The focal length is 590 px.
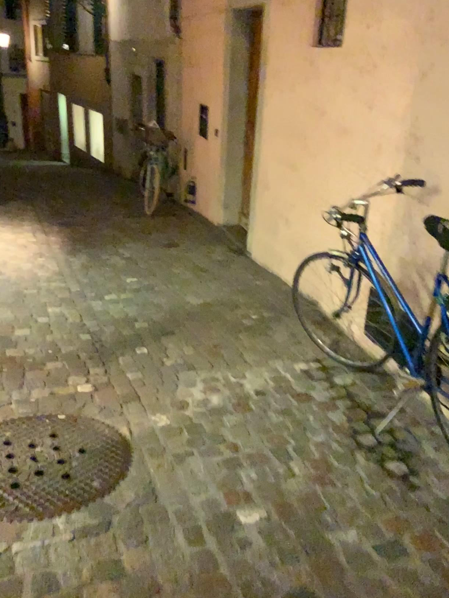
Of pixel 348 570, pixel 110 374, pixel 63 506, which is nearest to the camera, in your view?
pixel 348 570

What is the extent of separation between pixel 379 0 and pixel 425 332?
68.3 inches

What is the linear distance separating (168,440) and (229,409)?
0.38m

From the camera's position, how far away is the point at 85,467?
7.24 feet

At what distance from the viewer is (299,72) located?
428cm

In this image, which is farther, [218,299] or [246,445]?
[218,299]

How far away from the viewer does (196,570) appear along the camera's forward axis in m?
1.71

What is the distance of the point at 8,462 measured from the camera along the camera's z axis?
2.22 meters

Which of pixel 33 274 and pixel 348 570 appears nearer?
pixel 348 570

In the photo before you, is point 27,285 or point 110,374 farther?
point 27,285

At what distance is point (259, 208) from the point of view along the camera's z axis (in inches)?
195

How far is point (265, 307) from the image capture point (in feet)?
13.2

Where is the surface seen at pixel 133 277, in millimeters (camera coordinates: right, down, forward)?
(-710, -168, 4570)

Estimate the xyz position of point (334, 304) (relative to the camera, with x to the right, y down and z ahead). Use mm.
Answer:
(642, 35, 3428)

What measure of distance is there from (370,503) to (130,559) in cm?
85

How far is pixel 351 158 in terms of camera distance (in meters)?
3.51

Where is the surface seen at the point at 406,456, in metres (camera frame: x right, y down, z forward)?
(0.73, 0.63, 2.34)

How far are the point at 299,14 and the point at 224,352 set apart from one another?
2.51 metres

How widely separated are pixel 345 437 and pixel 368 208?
1.11 metres

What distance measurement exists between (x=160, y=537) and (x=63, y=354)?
5.11 ft

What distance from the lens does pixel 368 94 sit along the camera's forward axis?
327 centimetres

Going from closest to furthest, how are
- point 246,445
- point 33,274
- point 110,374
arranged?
point 246,445, point 110,374, point 33,274

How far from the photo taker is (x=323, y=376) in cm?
304
